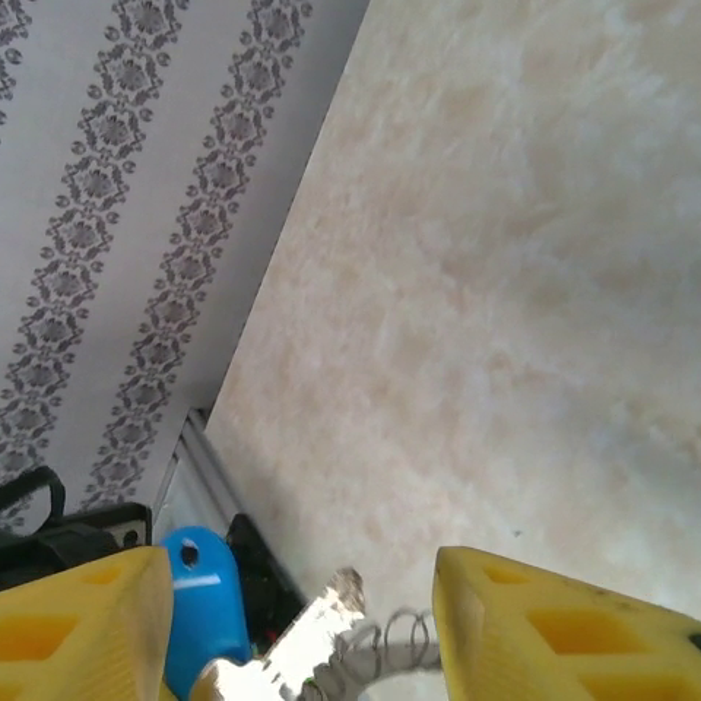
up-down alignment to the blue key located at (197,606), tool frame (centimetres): 2.7 down
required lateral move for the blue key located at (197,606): left
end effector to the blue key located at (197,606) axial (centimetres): 1.7
